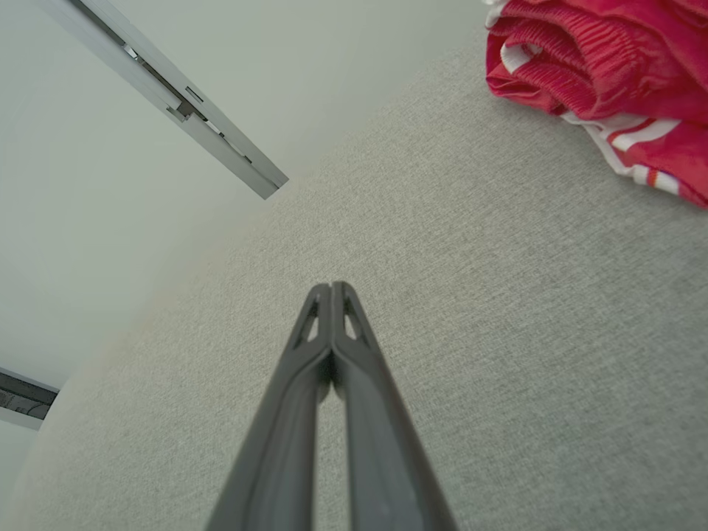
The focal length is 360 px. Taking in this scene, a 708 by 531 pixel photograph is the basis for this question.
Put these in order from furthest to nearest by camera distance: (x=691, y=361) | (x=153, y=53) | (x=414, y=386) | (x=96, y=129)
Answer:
(x=96, y=129) → (x=153, y=53) → (x=414, y=386) → (x=691, y=361)

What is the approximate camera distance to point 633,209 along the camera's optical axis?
17.0 cm

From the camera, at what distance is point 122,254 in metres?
0.826

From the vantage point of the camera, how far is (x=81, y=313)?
915 millimetres

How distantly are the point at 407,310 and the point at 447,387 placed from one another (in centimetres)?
4.9

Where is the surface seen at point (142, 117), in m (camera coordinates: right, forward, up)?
(-0.399, 0.649, 0.281)

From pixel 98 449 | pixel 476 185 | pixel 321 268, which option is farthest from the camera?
pixel 98 449

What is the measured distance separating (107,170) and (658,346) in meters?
0.861

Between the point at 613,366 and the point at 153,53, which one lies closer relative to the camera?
the point at 613,366

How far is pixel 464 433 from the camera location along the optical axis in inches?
6.37

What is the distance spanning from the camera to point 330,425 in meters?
0.199

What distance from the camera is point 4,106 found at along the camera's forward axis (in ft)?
1.917

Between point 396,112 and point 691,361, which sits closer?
point 691,361

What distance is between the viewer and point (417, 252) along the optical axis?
0.229 metres

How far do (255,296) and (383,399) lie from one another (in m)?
0.260

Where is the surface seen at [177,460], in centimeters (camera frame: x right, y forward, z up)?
(-13.0, 25.6, -14.5)

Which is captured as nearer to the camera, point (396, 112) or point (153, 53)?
point (396, 112)

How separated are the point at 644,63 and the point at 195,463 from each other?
0.329m

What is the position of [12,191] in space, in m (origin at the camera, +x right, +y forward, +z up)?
(-0.715, 0.680, 0.156)

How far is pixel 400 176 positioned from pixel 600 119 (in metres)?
0.137

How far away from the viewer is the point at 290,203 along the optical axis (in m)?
0.386

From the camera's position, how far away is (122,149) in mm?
677

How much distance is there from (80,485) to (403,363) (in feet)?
1.199
